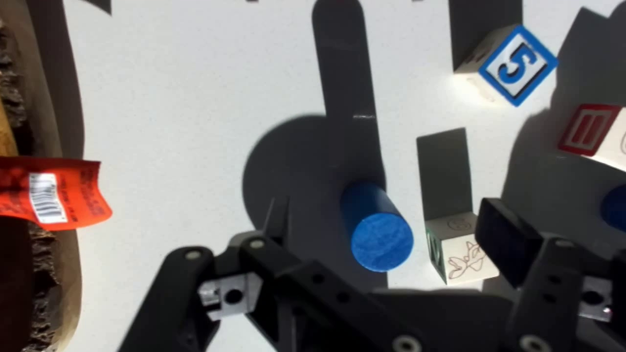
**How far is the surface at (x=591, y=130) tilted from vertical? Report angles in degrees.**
roughly 1°

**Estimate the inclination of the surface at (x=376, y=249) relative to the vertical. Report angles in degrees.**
roughly 90°

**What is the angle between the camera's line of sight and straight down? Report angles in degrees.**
roughly 14°

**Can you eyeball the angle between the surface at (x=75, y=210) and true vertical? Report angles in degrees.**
roughly 70°

